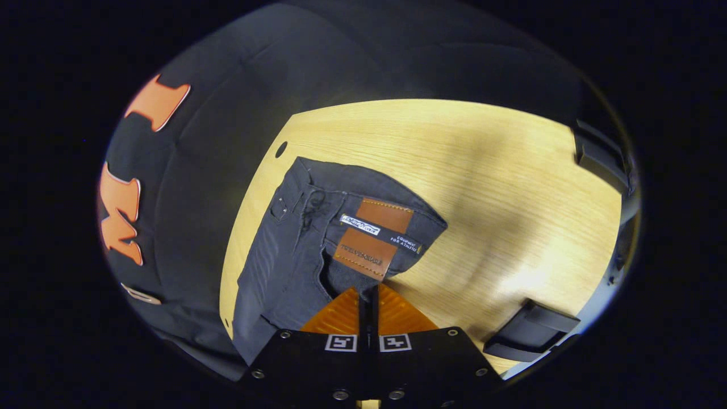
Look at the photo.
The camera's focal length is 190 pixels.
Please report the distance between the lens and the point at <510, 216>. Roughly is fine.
Approximately 92 mm.
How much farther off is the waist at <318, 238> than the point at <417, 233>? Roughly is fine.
The gap is 52 mm.
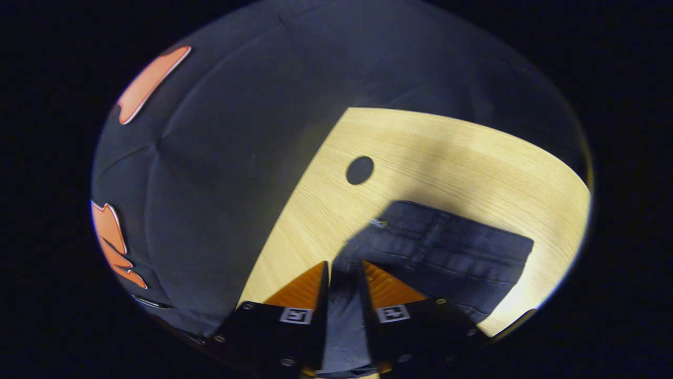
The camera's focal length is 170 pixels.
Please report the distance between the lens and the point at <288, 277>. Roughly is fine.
Approximately 258 mm.
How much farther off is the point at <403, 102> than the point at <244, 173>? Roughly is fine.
The gap is 95 mm.
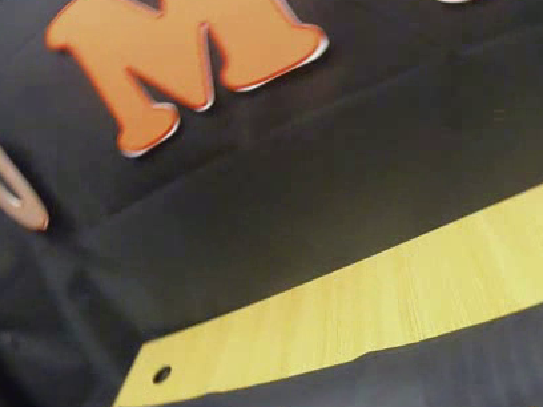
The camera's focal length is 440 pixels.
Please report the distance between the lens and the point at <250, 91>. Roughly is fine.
Approximately 515 mm.
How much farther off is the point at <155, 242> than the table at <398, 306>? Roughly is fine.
The gap is 132 mm.
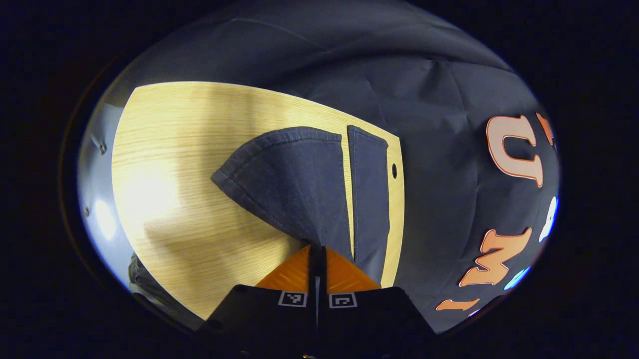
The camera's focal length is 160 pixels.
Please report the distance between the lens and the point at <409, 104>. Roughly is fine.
Approximately 563 mm.
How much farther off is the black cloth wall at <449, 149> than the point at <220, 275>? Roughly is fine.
The gap is 370 mm.
